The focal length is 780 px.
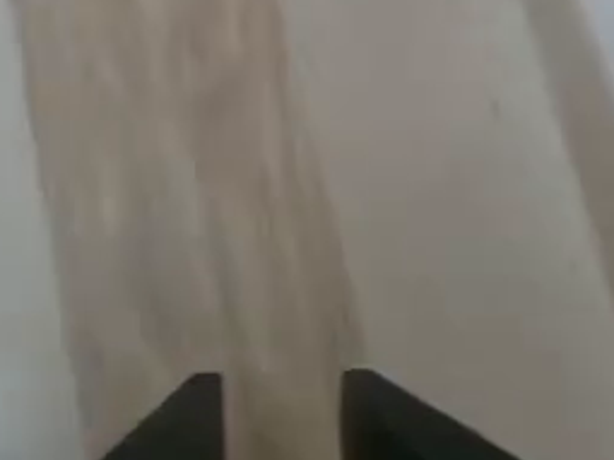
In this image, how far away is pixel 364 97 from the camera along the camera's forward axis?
142mm

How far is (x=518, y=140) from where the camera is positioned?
14.5 centimetres

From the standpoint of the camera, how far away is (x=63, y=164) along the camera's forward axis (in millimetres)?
130

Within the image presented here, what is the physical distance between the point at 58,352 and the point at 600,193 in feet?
0.32

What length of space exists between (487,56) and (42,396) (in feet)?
0.32

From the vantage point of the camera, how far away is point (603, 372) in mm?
137

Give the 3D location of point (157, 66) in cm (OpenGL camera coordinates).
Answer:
(-2.7, 2.9, -13.7)

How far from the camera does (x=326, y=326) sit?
0.13m

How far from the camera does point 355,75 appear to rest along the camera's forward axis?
142 millimetres

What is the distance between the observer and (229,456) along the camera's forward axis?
122 millimetres

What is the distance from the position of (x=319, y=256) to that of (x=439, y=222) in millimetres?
22

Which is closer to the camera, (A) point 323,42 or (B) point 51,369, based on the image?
(B) point 51,369

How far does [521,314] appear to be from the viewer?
0.449ft

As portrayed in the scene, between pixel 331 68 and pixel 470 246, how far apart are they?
0.04 metres

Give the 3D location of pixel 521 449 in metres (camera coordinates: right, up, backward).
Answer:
(0.035, -0.036, -0.131)

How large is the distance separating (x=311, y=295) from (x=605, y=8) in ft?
0.26

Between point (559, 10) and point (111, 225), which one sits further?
point (559, 10)

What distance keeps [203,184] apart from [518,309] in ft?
0.19

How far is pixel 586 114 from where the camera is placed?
5.83 inches

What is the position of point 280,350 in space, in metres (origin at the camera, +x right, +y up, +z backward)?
(-0.005, -0.020, -0.128)
